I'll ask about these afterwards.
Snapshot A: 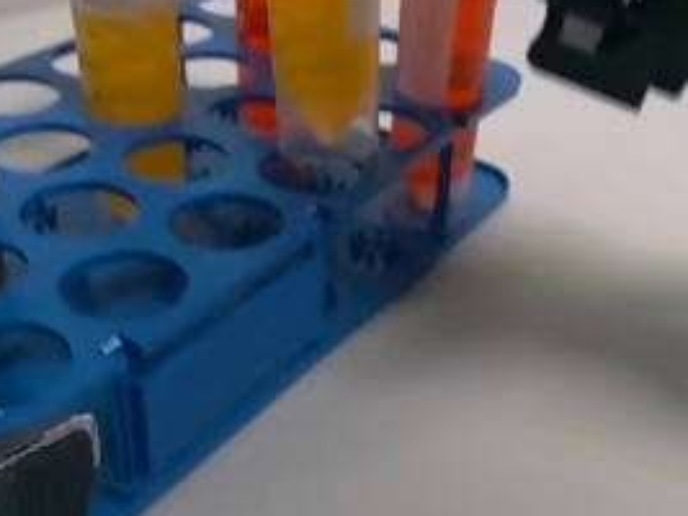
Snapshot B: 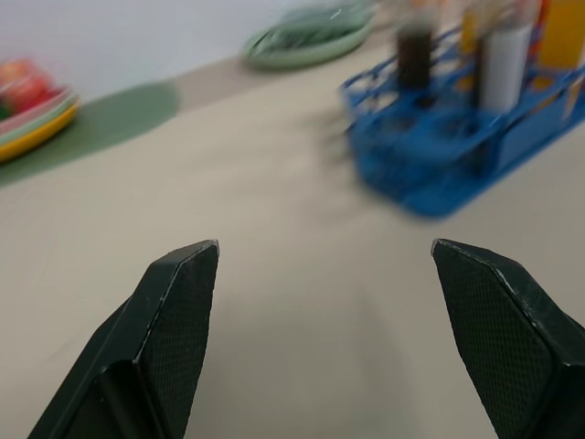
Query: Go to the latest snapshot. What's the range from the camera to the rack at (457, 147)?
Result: The estimated depth of the rack at (457, 147) from the camera is 19.4 centimeters.
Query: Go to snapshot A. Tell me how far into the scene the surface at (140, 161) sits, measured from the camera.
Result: From where the picture was taken, the surface at (140, 161) is about 28.7 centimeters away.
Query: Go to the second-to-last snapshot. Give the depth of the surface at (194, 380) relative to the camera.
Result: Seen from the camera, the surface at (194, 380) lies at a depth of 23.2 centimeters.
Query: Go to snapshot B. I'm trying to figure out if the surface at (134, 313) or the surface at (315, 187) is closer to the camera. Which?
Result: Of the two, the surface at (134, 313) and the surface at (315, 187), the one nearest the camera is the surface at (134, 313).
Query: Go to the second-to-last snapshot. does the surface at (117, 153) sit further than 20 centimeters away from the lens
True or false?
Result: true
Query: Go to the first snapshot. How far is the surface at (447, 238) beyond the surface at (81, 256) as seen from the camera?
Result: From the camera, the surface at (447, 238) is more distant than the surface at (81, 256) by 9.0 centimeters.
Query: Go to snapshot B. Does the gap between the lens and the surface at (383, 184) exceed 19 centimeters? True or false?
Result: true
